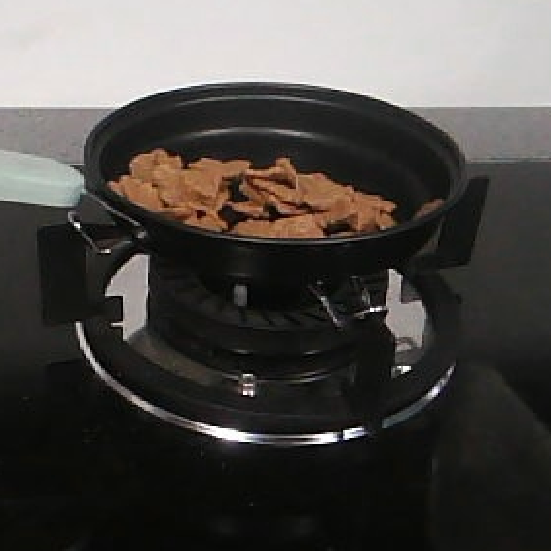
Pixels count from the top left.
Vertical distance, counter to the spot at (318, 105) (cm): 8.4
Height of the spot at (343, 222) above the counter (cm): 7.4
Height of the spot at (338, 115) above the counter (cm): 8.1
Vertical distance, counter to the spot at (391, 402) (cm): 1.6
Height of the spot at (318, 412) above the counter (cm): 1.7
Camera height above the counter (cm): 27.0
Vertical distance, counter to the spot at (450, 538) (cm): 19.2
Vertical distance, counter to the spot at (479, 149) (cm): 0.0
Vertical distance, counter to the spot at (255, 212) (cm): 7.3
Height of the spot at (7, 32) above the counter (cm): 5.5
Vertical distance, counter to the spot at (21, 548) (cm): 0.0
